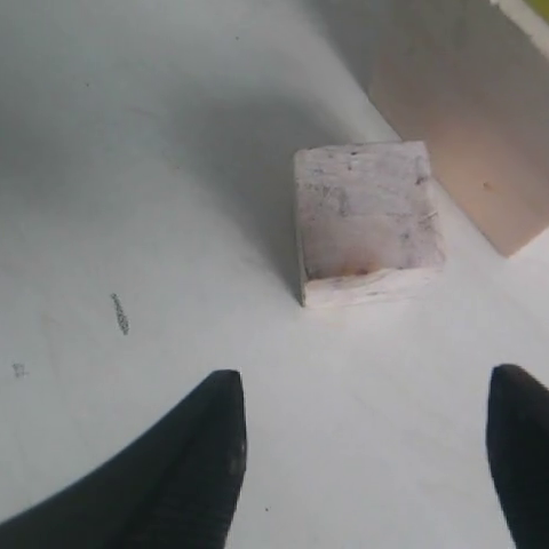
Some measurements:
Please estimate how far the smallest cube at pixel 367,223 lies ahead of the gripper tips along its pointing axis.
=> 4.7cm.
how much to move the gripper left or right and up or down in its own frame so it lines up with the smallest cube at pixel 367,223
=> Right 0.1cm; up 2.7cm.
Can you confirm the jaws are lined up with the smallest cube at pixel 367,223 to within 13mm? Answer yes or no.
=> No.
